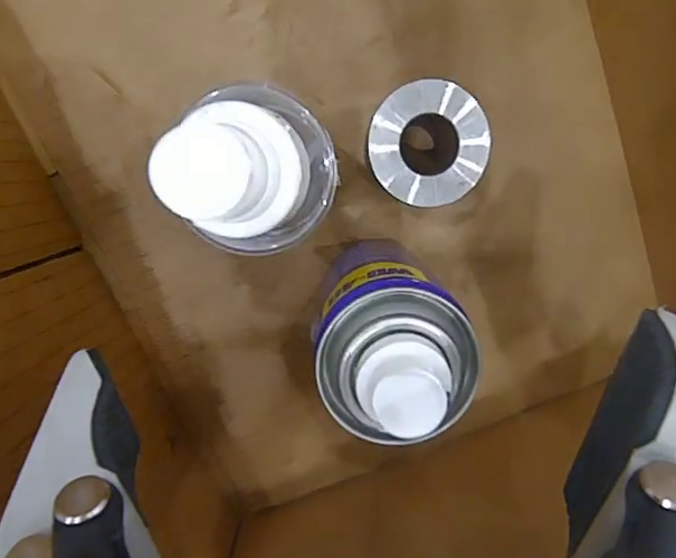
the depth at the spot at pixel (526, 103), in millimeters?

208 millimeters

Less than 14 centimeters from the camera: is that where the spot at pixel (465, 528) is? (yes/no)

no

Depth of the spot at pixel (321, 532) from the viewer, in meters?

0.229 meters

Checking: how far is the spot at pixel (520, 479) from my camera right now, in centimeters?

20.6 centimeters

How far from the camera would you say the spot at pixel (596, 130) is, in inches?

8.2 inches

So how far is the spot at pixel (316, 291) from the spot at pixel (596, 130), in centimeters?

13.2 centimeters

